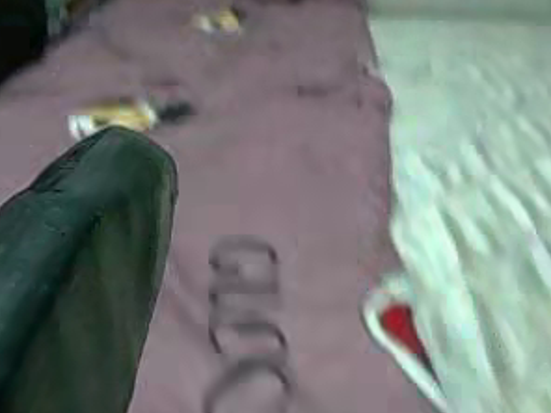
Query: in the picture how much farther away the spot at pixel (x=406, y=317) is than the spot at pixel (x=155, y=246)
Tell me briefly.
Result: The spot at pixel (x=406, y=317) is farther by 12.7 inches.
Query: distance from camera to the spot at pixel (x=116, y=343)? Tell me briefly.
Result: Approximately 3.2 inches.
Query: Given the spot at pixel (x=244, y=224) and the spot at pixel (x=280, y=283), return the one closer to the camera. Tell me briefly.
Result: The spot at pixel (x=280, y=283), I think.
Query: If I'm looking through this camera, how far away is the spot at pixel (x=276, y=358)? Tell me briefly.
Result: Somewhere near 15.0 inches.
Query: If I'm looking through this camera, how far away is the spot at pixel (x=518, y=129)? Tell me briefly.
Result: The depth is 31.5 inches.
